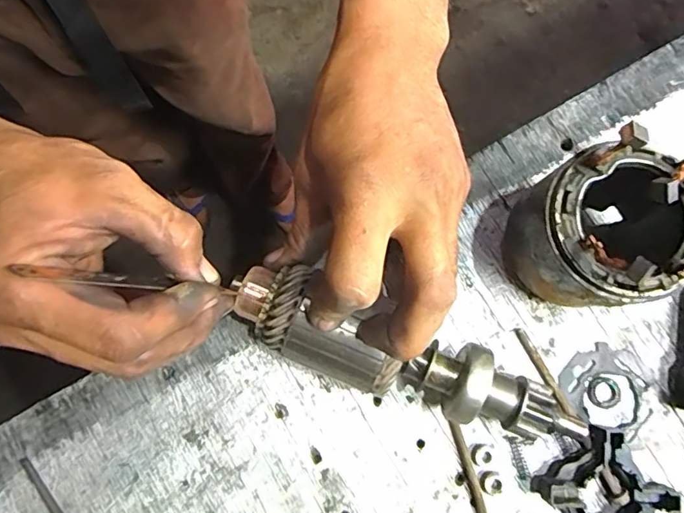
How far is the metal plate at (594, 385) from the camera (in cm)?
28.9
